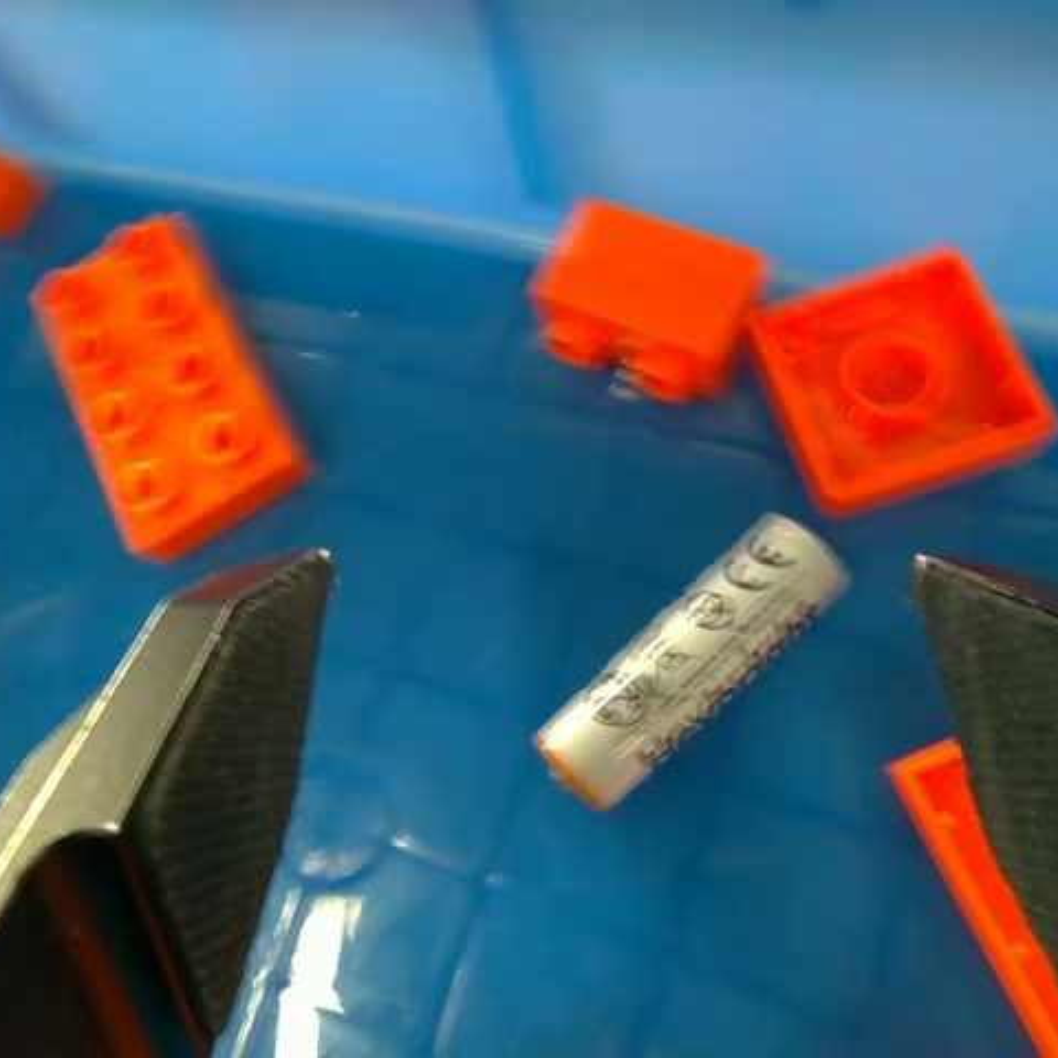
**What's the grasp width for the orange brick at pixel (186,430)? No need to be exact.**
0.03 metres.

